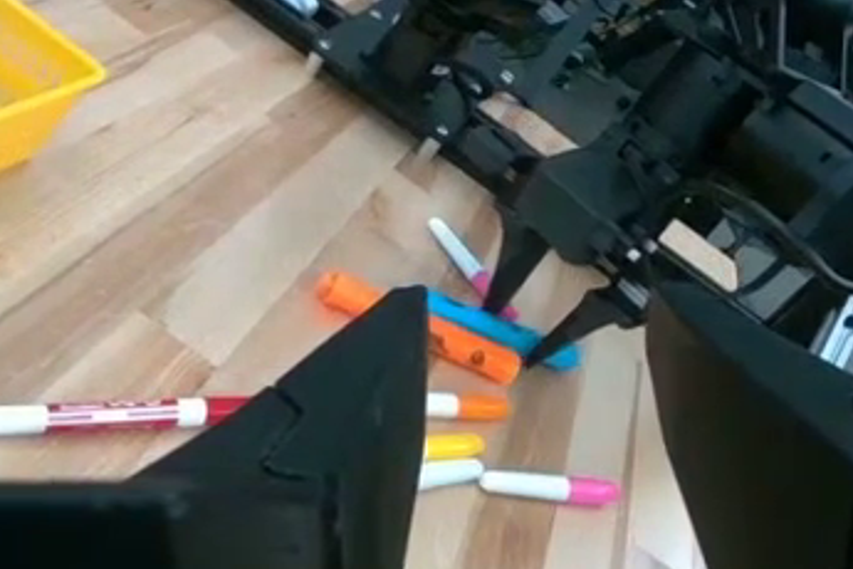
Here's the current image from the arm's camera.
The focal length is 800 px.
Operator: In Hebrew reading order, which of the pink marker located at (463, 260) or the red marker located at (174, 411) would be read last?
Robot: the red marker
Operator: If a finger tracing straight across the picture must touch the red marker located at (174, 411) before the pink marker located at (463, 260), does it start from the right or left?
Robot: left
Operator: Suppose you list the objects from nearest to farthest relative to the camera. Is the pink marker located at (463, 260) listed earlier than the red marker located at (174, 411)?
Robot: no
